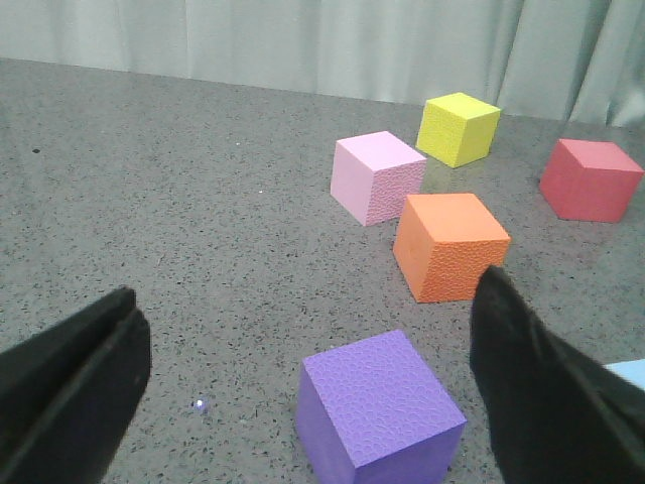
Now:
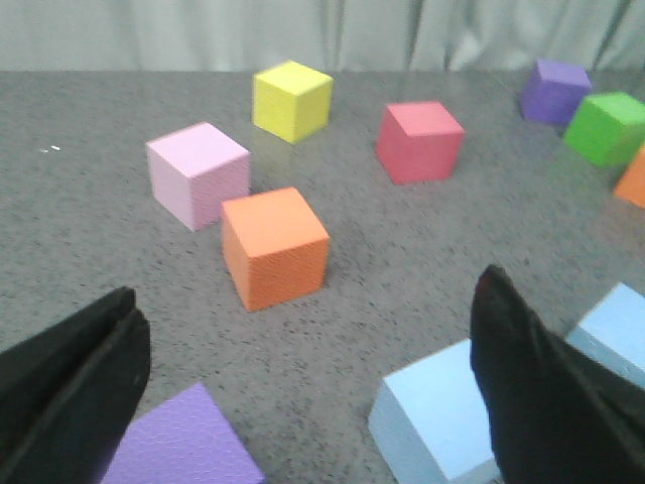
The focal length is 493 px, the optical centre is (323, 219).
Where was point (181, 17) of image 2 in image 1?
[361, 49]
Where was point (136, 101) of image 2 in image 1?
[312, 116]
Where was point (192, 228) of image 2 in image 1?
[364, 223]
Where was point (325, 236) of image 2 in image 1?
[505, 237]
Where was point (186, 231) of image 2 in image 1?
[358, 225]
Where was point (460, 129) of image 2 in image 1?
[639, 170]
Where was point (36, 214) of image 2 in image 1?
[233, 190]
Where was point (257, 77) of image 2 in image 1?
[428, 102]
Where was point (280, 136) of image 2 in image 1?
[442, 161]
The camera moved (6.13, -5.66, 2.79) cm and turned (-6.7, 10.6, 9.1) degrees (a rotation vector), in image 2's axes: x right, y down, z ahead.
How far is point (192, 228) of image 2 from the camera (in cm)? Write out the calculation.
Match in image 1: (364, 223)
Lens distortion: small
With the camera's turn undone = (364, 223) rotated by (6.7, -10.6, -9.1) degrees = (268, 166)
Disparity in x = 268 − 192 = 76 px
Pixels from centre = 268 − 323 = -55 px
Depth = (focal length × move right − pixels from centre × move ahead) / disparity = (493 × 6.13 − (-55) × 2.79) / 76 = (3022.09 − (-153.45)) / 76 = 3175.54 / 76 = 41.8 cm
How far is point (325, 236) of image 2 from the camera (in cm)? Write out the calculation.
Match in image 1: (505, 237)
Lens distortion: small
With the camera's turn undone = (505, 237) rotated by (6.7, -10.6, -9.1) degrees = (404, 159)
Disparity in x = 404 − 325 = 79 px
Pixels from centre = 404 − 323 = 81 px
Depth = (focal length × move right − pixels from centre × move ahead) / disparity = (493 × 6.13 − 81 × 2.79) / 79 = (3022.09 − 225.99) / 79 = 2796.1 / 79 = 35.4 cm
